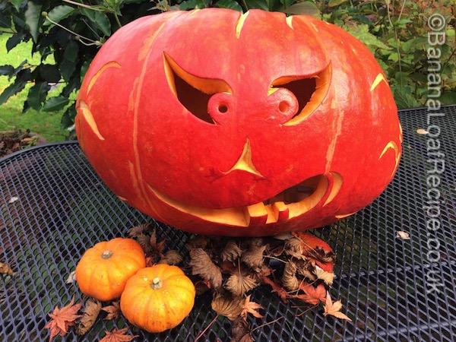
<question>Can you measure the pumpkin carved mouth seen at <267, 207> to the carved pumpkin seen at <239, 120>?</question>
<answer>Around 127 millimetres.</answer>
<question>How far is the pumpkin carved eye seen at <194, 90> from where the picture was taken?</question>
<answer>Roughly 657 millimetres from the viewpoint.</answer>
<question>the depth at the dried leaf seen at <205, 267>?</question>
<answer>Around 618 millimetres.</answer>
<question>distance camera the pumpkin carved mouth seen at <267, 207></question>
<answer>Somewhere near 626 millimetres.</answer>
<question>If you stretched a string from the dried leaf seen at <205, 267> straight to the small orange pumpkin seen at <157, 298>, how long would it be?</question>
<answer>The distance is about 76 millimetres.</answer>
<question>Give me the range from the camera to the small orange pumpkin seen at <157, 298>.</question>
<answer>571 millimetres from the camera.</answer>
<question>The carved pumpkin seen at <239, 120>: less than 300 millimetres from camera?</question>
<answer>nope</answer>
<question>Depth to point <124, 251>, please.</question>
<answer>I'd estimate 638 millimetres.</answer>
